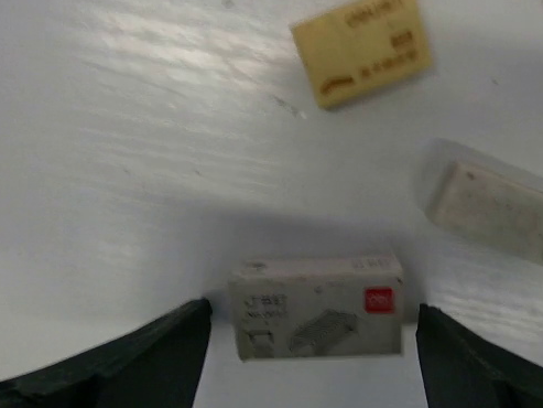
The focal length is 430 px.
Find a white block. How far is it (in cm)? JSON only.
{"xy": [517, 211], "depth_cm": 12.8}
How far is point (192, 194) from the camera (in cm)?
13.6
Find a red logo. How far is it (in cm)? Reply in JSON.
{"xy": [379, 300], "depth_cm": 13.1}
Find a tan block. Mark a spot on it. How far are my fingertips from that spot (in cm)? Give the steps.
Where the fingertips would meet: at (309, 312), depth ≈ 14.9 cm
Tan block: at (360, 49), depth ≈ 11.1 cm
Forward = object depth - fingertip depth = 11.1 - 14.9 = -3.8 cm
Right of the fingertips ≈ 1.5 cm
Down from the fingertips ≈ -7.2 cm
Straight-line distance = √(forward² + right² + down²) = √((-3.8)² + 1.5² + (-7.2)²) = 8.3 cm
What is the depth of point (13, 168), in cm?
13.2
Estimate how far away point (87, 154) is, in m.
0.131
